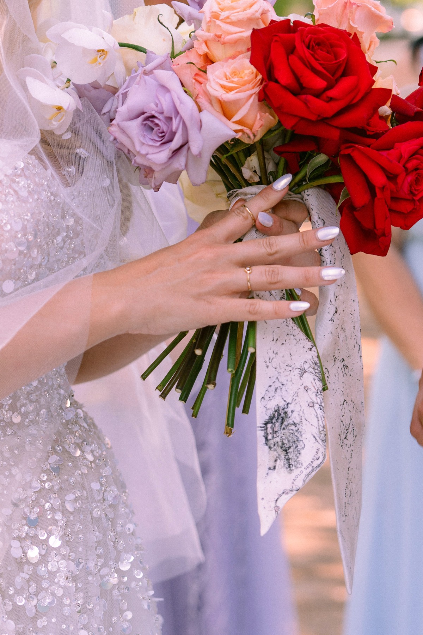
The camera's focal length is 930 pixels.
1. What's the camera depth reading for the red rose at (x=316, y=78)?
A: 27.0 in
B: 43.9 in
A: 27.0 in
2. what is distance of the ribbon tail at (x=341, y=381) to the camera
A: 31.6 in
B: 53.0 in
A: 31.6 in
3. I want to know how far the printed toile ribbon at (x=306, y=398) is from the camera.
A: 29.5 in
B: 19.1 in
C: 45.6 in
A: 29.5 in
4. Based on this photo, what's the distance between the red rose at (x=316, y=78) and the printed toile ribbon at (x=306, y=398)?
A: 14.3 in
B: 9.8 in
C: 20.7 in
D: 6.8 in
B: 9.8 in
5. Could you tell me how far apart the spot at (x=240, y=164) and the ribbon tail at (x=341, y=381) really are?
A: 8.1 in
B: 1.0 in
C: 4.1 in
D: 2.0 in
A: 8.1 in
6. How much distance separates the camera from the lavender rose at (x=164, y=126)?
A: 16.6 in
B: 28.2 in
B: 28.2 in
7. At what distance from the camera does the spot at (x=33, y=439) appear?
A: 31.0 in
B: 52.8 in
A: 31.0 in
